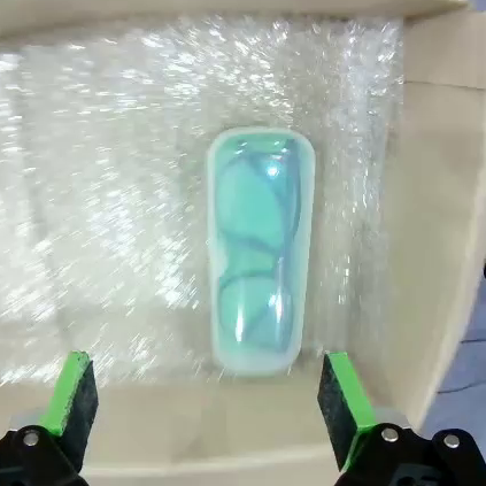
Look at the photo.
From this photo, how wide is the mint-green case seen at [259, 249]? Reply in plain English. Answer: The mint-green case seen at [259, 249] is roughly 5.9 centimetres across.
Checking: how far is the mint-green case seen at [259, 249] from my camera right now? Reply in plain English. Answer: The range from the camera to the mint-green case seen at [259, 249] is 23.7 centimetres.
